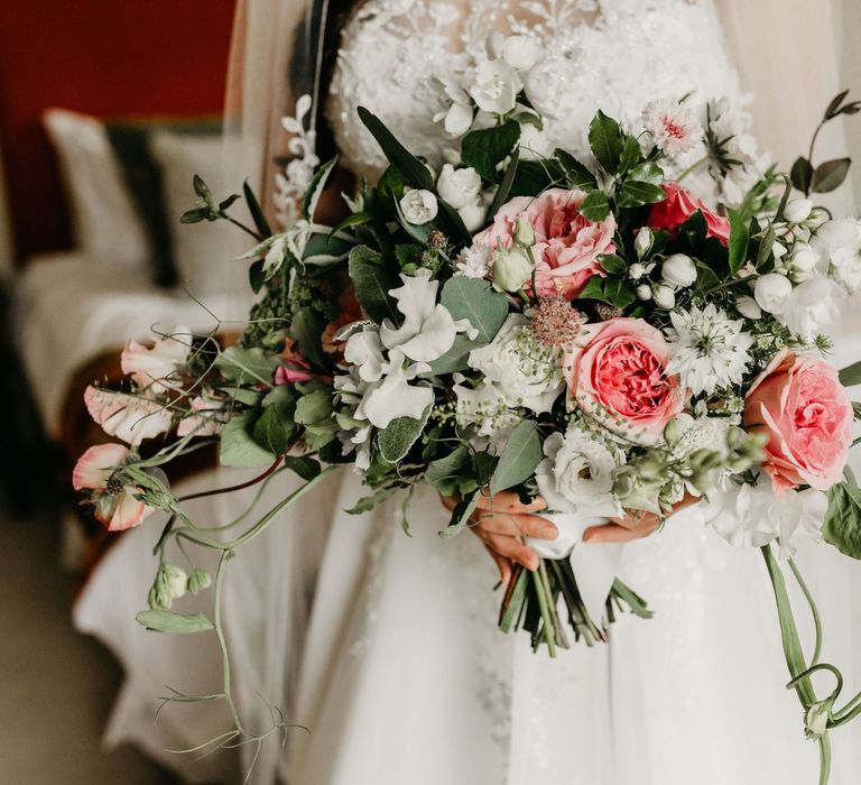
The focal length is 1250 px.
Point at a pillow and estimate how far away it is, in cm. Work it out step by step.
Location: (98, 193)
Edges: (63, 109), (129, 271)
Apparent size = √((129 - 63)² + (271 - 109)²) = 175 px
Real size ≈ 39.6 cm
Distance = focal length · real size / apparent size = 1250 · 39.6 / 175 = 282.9 cm
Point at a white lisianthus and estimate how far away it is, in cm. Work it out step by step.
Location: (520, 367)
Edges: (494, 338), (552, 405)
Apparent size = √((552 - 494)² + (405 - 338)²) = 89 px
Real size ≈ 5.7 cm
Distance = focal length · real size / apparent size = 1250 · 5.7 / 89 = 80.1 cm
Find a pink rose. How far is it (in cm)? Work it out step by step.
Location: (801, 421)
Edges: (786, 349), (814, 487)
Apparent size = √((814 - 786)² + (487 - 349)²) = 141 px
Real size ≈ 8.9 cm
Distance = focal length · real size / apparent size = 1250 · 8.9 / 141 = 78.9 cm
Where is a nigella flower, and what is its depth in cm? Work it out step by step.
Location: (707, 349)
Edges: (686, 311), (728, 385)
Apparent size = √((728 - 686)² + (385 - 311)²) = 85 px
Real size ≈ 5.4 cm
Distance = focal length · real size / apparent size = 1250 · 5.4 / 85 = 79.4 cm
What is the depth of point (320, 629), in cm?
122.8
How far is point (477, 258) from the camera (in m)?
0.828
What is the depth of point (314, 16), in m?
1.112
